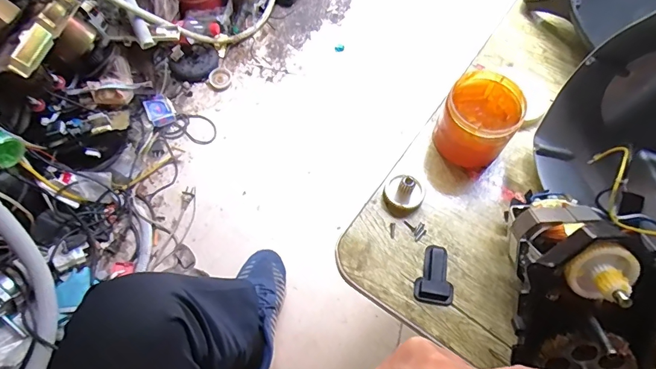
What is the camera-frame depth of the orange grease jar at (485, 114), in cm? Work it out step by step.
Edges: (501, 74), (456, 166)
Physical size across the view ≈ 11.7 cm
Size in the image = √((501 - 456)² + (166 - 74)²) = 102 px
Focal length ≈ 400 px
Depth = focal length × physical size / size in the image = 400 × 11.7 / 102 = 45.9 cm
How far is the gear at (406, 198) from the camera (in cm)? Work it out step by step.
Edges: (382, 195), (425, 194)
Physical size across the view ≈ 4.7 cm
Size in the image = √((425 - 382)² + (195 - 194)²) = 43 px
Depth = focal length × physical size / size in the image = 400 × 4.7 / 43 = 43.7 cm
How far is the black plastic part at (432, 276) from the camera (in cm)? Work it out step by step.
Edges: (433, 245), (433, 304)
Physical size across the view ≈ 6.1 cm
Size in the image = 304 - 245 = 59 px
Depth = focal length × physical size / size in the image = 400 × 6.1 / 59 = 41.4 cm
